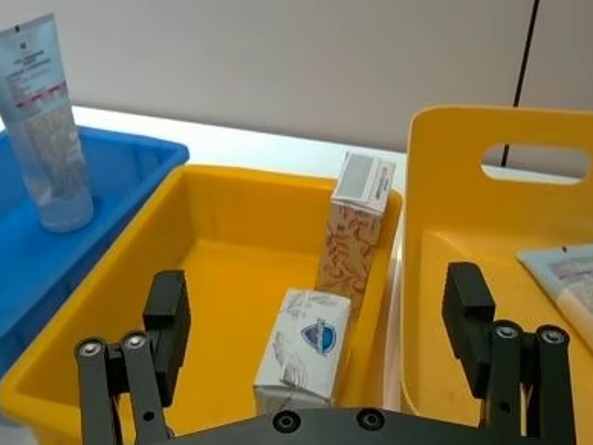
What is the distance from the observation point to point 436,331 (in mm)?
426

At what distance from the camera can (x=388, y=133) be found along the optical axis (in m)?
0.62

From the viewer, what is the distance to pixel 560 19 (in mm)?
507

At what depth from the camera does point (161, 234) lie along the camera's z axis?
43.5 cm

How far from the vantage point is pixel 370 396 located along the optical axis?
36.6 centimetres

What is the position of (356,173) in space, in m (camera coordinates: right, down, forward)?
(0.040, -0.033, 0.400)

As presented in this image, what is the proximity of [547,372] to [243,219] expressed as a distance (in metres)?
0.34

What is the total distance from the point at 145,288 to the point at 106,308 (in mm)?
50

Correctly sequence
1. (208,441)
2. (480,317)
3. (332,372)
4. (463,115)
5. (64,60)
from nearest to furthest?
(208,441) < (480,317) < (332,372) < (463,115) < (64,60)

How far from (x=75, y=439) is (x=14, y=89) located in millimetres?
245

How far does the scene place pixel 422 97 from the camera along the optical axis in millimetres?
588

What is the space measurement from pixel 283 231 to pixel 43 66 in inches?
8.32

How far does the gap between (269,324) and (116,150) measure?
205mm

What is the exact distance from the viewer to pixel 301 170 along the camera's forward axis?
0.59 m

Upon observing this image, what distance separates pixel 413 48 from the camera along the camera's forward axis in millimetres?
560

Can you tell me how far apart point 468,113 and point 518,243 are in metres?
0.13

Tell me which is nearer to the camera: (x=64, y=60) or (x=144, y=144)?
(x=144, y=144)

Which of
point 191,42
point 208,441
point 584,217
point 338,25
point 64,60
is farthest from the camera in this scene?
point 64,60

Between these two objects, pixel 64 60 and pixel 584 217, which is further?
pixel 64 60

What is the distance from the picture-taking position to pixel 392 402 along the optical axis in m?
0.37

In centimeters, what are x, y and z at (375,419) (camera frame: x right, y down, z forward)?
(1.6, 4.1, 12.5)

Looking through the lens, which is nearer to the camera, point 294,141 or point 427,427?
point 427,427

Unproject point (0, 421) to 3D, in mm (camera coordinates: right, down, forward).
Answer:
(-184, 124, 370)
